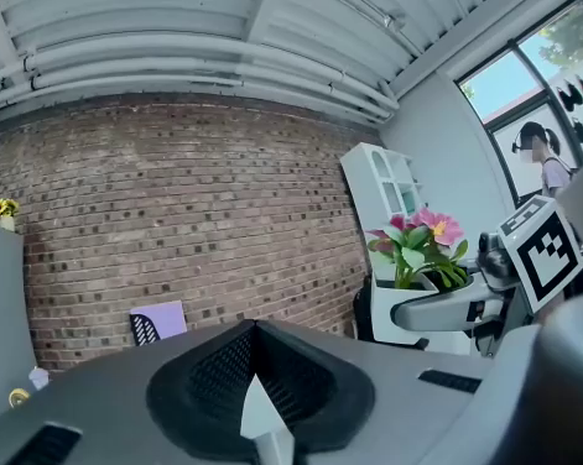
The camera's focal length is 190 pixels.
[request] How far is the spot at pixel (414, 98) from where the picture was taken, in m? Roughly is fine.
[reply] 1.98m
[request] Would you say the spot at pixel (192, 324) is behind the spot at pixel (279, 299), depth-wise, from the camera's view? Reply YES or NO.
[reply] NO
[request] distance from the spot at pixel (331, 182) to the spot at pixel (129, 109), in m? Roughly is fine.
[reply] 1.68m
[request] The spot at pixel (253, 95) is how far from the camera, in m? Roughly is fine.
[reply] 1.40m
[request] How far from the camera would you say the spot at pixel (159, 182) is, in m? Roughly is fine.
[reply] 0.88m
